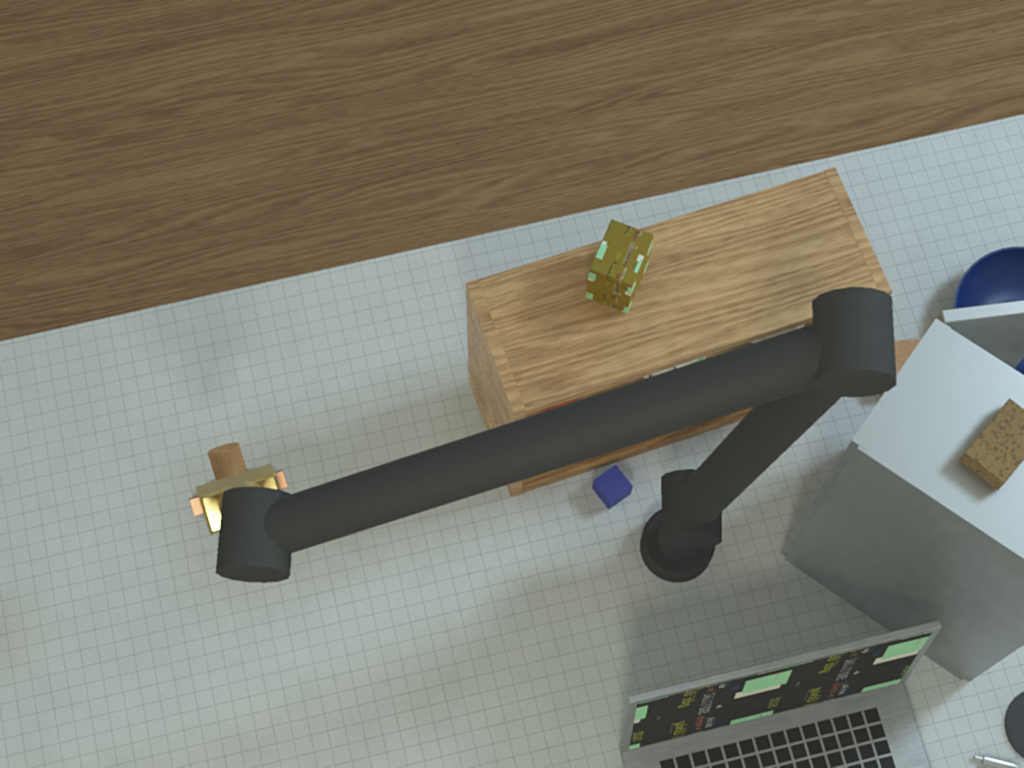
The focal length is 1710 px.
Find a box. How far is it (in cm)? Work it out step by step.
Pixel: (619, 266)
Edge pixels: (603, 303), (634, 228)
Span in pixels = sqrt((634 - 603)^2 + (303 - 228)^2) = 81 px
Actual span ≈ 8.9 cm
Distance from the camera = focal length * actual span / span in pixels = 1710 * 8.9 / 81 = 187.9 cm
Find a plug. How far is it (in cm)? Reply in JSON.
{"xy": [995, 762], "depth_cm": 198.1}
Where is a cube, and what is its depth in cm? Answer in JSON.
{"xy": [612, 487], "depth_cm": 206.4}
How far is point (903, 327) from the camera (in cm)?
217.7
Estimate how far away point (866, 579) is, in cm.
194.7
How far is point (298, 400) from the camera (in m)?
2.13
